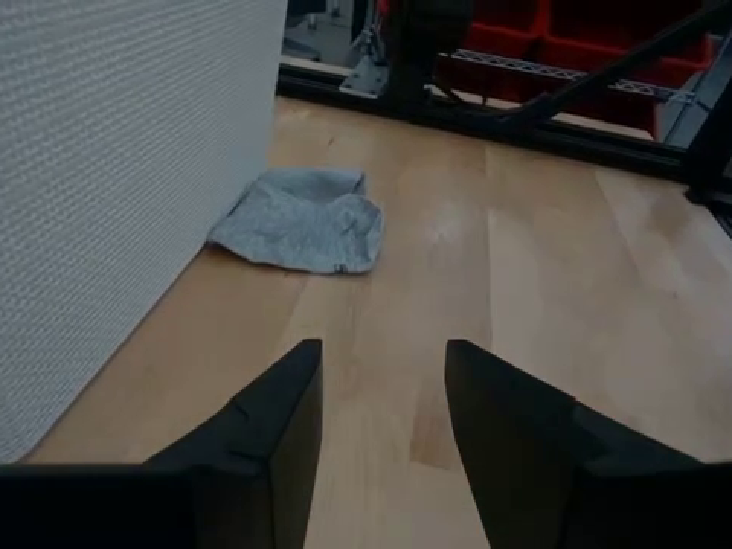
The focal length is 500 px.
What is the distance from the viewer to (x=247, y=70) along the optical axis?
32.2 cm

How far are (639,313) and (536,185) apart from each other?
20.4 centimetres

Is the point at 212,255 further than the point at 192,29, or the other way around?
the point at 212,255

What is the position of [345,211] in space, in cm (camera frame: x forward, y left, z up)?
(40.3, 1.7, 5.1)

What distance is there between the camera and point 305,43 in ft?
11.685

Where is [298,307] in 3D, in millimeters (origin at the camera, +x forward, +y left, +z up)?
(325, 45, -22)

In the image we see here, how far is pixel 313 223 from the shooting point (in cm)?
39.0

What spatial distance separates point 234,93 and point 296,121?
0.279 m

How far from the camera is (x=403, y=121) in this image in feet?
2.081

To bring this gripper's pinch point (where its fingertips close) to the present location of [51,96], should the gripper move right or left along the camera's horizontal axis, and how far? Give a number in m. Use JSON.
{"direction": "left", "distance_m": 0.113}

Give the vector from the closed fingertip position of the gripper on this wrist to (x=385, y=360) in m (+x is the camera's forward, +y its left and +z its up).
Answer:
(0.190, -0.006, -0.032)

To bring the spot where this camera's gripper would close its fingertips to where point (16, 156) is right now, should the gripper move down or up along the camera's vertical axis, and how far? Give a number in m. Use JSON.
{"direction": "up", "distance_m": 0.060}

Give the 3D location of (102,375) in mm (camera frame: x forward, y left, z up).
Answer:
(256, 141, -54)

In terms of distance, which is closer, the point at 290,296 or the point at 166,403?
the point at 166,403

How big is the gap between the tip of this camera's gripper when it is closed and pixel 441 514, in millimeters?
152

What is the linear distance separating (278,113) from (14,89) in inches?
18.41

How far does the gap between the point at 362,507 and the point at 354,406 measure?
56mm

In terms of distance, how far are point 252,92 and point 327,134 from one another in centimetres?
22.4

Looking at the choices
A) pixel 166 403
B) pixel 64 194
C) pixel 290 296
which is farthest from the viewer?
pixel 290 296

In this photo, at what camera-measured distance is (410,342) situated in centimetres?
31.5

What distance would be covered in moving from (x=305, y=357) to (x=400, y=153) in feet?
1.590

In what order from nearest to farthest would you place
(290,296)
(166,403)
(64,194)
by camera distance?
(64,194) → (166,403) → (290,296)

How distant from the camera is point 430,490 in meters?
0.237

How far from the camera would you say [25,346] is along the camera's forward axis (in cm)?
19.1

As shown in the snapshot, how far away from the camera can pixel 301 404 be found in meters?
0.076

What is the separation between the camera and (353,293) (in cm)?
34.5
